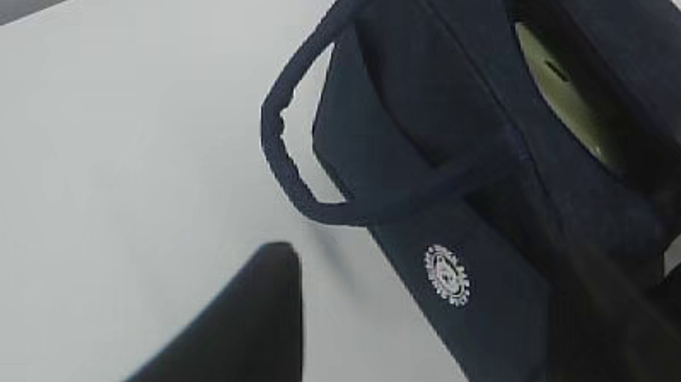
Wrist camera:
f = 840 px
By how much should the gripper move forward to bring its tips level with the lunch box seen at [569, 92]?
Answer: around 10.6 inches
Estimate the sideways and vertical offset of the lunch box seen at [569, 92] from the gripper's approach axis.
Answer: 2.8 inches right, 3.0 inches down
